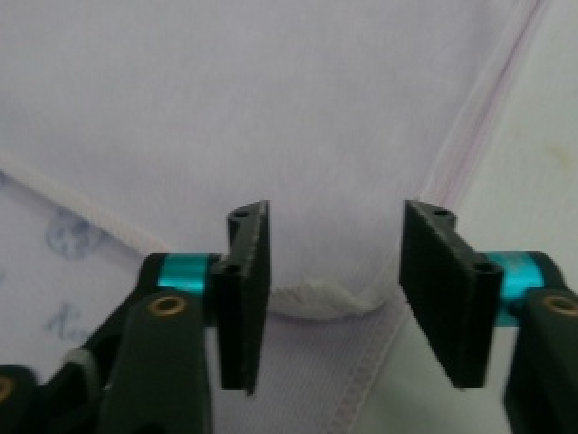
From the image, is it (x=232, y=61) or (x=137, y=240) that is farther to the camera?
(x=232, y=61)

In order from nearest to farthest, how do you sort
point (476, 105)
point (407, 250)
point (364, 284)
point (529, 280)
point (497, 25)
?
point (529, 280)
point (407, 250)
point (364, 284)
point (476, 105)
point (497, 25)

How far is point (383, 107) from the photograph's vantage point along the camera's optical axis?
0.506ft

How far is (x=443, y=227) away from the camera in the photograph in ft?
0.273

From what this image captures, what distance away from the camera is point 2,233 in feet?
0.476

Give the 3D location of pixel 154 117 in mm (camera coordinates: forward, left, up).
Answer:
(166, 54, 40)

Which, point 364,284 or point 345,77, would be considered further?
point 345,77

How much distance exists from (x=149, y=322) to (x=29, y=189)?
4.70 inches

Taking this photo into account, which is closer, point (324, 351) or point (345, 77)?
point (324, 351)

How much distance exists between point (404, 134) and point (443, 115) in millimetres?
17

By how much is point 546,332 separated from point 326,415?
0.062 meters

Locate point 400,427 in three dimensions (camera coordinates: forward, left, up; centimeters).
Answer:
(10.0, -2.7, -5.2)

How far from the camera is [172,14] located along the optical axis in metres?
0.202

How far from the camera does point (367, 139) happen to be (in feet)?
0.483

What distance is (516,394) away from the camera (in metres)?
0.066

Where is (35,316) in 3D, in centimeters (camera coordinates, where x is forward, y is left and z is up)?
(12.7, 7.8, -3.1)

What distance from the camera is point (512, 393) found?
6.7cm

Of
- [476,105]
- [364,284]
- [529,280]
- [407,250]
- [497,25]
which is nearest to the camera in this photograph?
[529,280]

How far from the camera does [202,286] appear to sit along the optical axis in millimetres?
77

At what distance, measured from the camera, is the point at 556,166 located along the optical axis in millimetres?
133

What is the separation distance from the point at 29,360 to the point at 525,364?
0.127 m

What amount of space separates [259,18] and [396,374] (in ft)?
0.536
